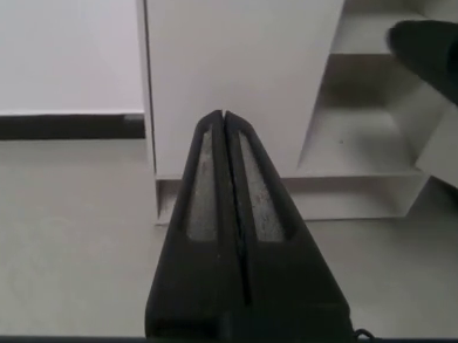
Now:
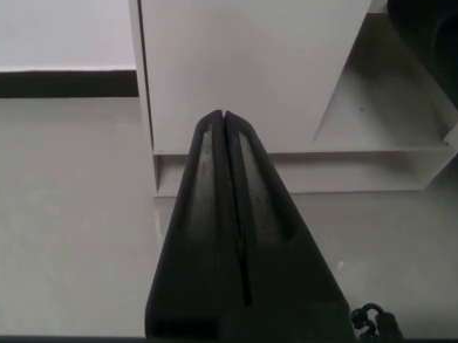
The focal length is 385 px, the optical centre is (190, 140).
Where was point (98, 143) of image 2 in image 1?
[104, 178]
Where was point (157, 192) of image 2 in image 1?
[159, 219]
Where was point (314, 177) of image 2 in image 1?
[302, 206]
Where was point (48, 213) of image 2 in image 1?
[56, 240]
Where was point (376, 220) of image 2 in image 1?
[362, 245]
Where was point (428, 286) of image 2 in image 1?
[414, 304]
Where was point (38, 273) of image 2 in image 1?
[45, 294]
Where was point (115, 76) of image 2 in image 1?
[120, 119]
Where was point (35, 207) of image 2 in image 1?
[45, 235]
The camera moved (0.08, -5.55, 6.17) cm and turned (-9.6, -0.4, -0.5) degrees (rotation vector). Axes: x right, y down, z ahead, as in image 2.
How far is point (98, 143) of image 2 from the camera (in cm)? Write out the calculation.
In image 1: (104, 178)
Lens distortion: small
Without the rotation = (104, 178) rotated by (9.6, 0.4, 0.5) degrees = (107, 113)
Disparity in y = 113 - 143 = -30 px
Pixels from centre = 113 - 140 = -27 px
Depth = (focal length * move down - pixels from centre * move ahead) / disparity = (385 * (-5.55) - (-27) * 6.17) / (-30) = (-2136.75 - (-166.59)) / (-30) = -1970.16 / (-30) = 65.7 cm
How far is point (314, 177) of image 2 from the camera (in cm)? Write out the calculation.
In image 1: (302, 206)
Lens distortion: small
Without the rotation = (302, 206) rotated by (9.6, 0.4, 0.5) degrees = (303, 142)
Disparity in y = 142 - 177 = -35 px
Pixels from centre = 142 - 140 = 2 px
Depth = (focal length * move down - pixels from centre * move ahead) / disparity = (385 * (-5.55) - 2 * 6.17) / (-35) = (-2136.75 - 12.34) / (-35) = -2149.09 / (-35) = 61.4 cm
